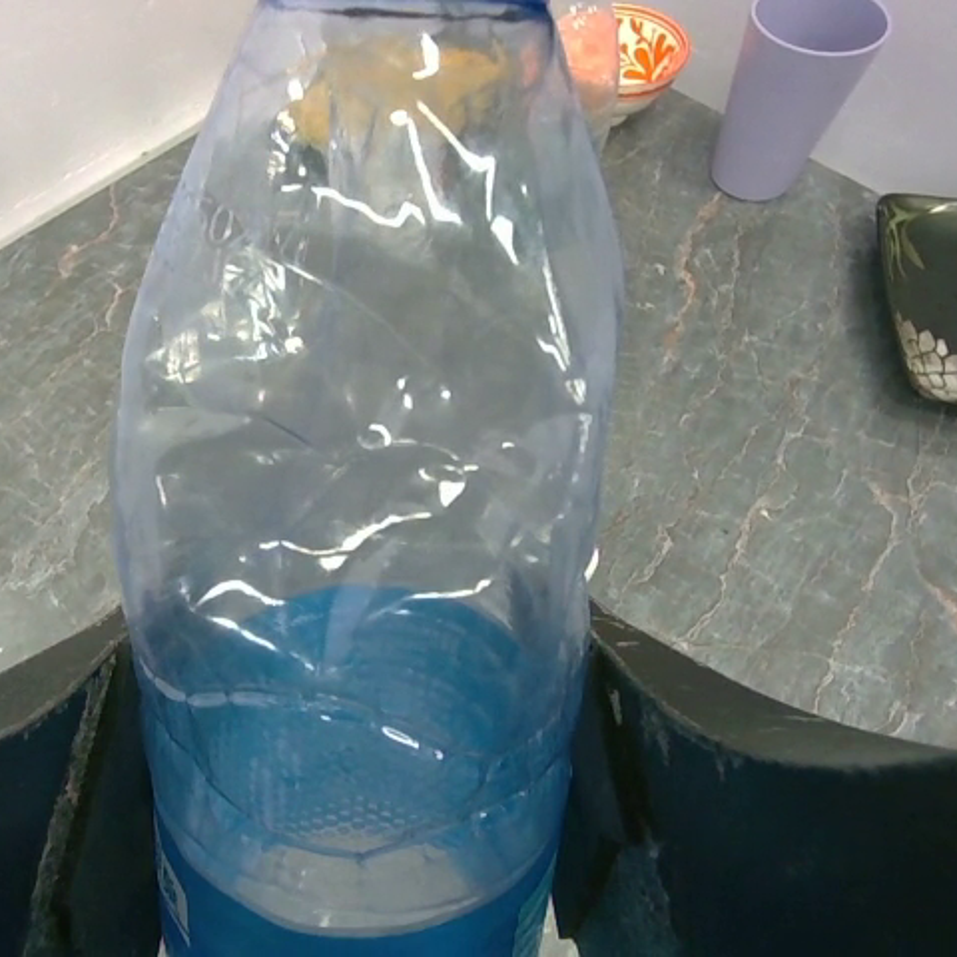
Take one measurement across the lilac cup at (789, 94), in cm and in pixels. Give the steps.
Actual size ≈ 7.4 cm
Edges: (732, 80), (840, 108)
Size in pixels = √((840 - 732)² + (108 - 80)²) = 112 px
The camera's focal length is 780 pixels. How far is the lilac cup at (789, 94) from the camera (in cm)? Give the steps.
Distance = focal length × actual size / size in pixels = 780 × 7.4 / 112 = 51.5 cm
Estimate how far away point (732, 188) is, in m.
0.603
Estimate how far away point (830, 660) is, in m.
0.425
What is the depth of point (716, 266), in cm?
57.3
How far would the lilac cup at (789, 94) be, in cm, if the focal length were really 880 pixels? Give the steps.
Distance = focal length × actual size / size in pixels = 880 × 7.4 / 112 = 58.1 cm
